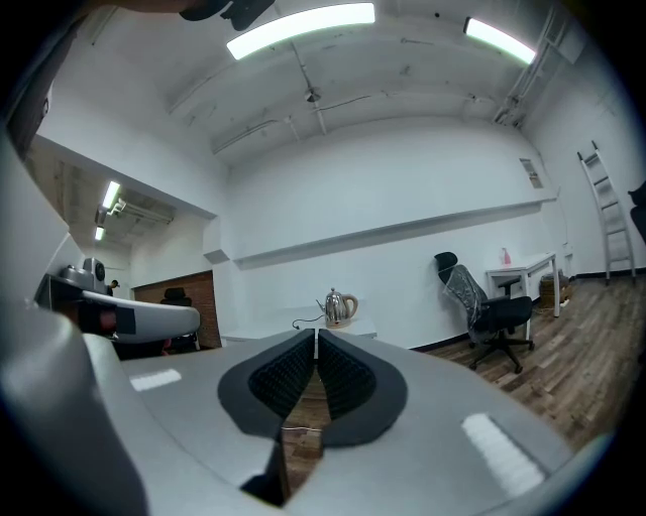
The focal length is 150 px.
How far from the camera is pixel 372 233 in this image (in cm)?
166.3

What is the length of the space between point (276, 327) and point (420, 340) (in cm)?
153.5

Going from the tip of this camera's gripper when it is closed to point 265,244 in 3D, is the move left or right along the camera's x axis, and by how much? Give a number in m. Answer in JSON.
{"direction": "left", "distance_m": 0.677}

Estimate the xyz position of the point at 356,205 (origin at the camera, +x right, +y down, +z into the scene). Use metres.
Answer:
(0.386, -0.560, 1.604)

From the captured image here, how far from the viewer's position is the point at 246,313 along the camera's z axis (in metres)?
1.930

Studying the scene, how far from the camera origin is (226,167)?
2120 millimetres

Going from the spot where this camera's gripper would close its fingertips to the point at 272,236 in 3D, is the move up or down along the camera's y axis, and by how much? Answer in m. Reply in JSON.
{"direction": "up", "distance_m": 0.296}

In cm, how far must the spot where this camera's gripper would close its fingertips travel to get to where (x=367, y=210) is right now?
163.9

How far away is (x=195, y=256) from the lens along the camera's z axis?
2219mm

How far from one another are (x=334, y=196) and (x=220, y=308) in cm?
213.1

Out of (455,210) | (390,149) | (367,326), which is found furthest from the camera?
(390,149)

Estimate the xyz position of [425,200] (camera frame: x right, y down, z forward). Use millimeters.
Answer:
(1127, -610, 1421)

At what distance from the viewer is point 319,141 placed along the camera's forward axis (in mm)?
1838

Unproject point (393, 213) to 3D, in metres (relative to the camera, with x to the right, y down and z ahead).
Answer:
(0.754, -0.455, 1.496)

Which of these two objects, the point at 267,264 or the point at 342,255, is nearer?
the point at 342,255

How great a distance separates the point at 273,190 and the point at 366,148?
1.335m

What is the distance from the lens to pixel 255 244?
185.5cm

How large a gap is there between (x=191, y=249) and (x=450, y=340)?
4.076 metres

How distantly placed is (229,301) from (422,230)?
2.554 meters

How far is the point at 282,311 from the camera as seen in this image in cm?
159.1

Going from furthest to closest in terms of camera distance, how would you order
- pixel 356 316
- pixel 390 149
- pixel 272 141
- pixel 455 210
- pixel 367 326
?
pixel 272 141, pixel 390 149, pixel 455 210, pixel 356 316, pixel 367 326

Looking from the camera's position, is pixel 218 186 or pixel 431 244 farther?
pixel 218 186

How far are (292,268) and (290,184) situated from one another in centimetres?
107.4

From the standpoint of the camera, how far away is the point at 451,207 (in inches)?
52.57

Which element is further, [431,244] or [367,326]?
[431,244]

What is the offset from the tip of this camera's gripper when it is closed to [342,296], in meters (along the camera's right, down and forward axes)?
(0.134, 0.193, 0.793)

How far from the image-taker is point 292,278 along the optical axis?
6.024ft
